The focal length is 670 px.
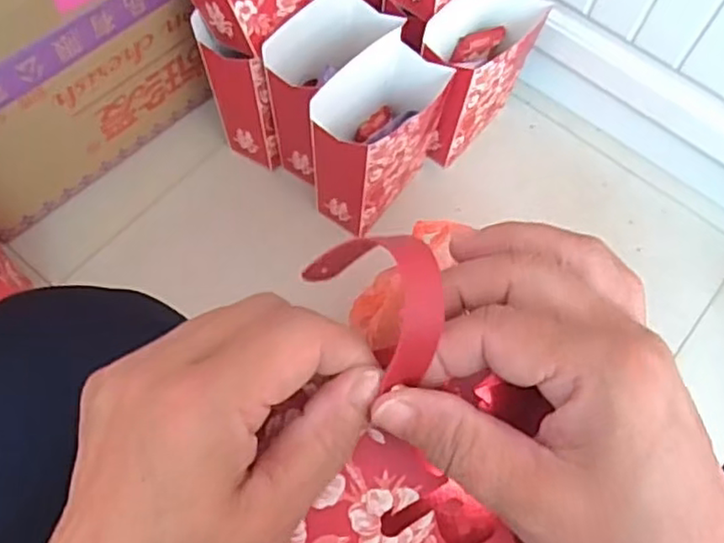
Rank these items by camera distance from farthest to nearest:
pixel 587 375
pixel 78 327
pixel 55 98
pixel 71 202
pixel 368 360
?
pixel 71 202 > pixel 55 98 > pixel 78 327 > pixel 368 360 > pixel 587 375

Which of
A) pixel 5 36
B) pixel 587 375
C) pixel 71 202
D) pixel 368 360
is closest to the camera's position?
pixel 587 375

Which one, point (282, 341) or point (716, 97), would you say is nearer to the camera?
point (282, 341)

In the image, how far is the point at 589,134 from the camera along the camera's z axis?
913 mm

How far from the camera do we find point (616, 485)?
0.182 m

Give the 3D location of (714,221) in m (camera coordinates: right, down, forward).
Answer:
(0.455, -0.065, 0.868)

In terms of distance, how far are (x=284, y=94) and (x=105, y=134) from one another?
228mm

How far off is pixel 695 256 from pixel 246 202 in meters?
0.574

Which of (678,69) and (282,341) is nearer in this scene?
(282,341)

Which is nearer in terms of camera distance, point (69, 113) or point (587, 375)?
point (587, 375)

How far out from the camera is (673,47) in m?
0.731

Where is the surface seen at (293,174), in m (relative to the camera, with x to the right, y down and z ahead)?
(-0.088, -0.123, 0.853)

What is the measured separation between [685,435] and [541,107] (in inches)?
31.40

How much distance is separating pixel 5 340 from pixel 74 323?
0.031 m

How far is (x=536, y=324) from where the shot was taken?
19.7 centimetres

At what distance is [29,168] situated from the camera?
2.409 ft

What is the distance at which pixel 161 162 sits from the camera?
0.858 meters

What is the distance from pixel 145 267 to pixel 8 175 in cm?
17.1

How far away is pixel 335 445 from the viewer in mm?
204

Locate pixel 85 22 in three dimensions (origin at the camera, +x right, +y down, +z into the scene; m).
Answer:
(-0.271, -0.244, 0.658)

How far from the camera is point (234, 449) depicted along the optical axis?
0.186m

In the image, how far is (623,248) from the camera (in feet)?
2.931

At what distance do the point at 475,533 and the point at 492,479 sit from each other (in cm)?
4.7
